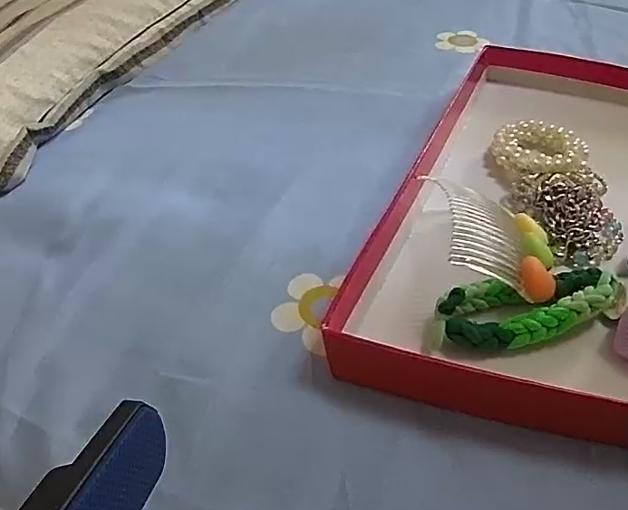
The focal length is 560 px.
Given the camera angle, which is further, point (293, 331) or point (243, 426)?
point (293, 331)

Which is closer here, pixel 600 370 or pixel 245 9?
pixel 600 370

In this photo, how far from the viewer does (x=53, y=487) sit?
0.082 meters

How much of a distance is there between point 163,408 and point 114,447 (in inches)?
5.02

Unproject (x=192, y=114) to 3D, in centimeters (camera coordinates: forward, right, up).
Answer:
(40.3, -9.2, 10.3)

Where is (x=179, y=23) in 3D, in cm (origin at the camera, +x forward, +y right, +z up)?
(52.9, -14.3, 23.4)

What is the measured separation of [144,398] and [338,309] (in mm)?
90

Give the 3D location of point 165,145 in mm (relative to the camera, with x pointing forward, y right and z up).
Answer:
(375, -105, 75)

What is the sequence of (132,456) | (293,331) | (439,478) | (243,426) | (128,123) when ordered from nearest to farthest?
(132,456) < (439,478) < (243,426) < (293,331) < (128,123)

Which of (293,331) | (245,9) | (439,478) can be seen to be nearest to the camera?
(439,478)

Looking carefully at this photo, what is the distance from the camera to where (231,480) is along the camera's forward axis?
19.1cm

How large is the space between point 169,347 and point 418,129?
207 millimetres

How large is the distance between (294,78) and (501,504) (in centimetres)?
34.6

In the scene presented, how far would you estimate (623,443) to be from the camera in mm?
168

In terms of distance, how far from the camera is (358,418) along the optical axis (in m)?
0.201

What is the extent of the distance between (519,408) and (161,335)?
0.155 meters

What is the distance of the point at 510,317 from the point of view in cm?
21.8

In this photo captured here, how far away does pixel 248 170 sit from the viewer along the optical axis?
0.336 m

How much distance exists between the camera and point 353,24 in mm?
488

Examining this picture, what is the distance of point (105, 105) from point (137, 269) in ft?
0.740

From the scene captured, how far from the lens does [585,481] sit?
0.544 feet

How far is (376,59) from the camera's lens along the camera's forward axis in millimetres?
429

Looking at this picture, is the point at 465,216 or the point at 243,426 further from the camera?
the point at 465,216
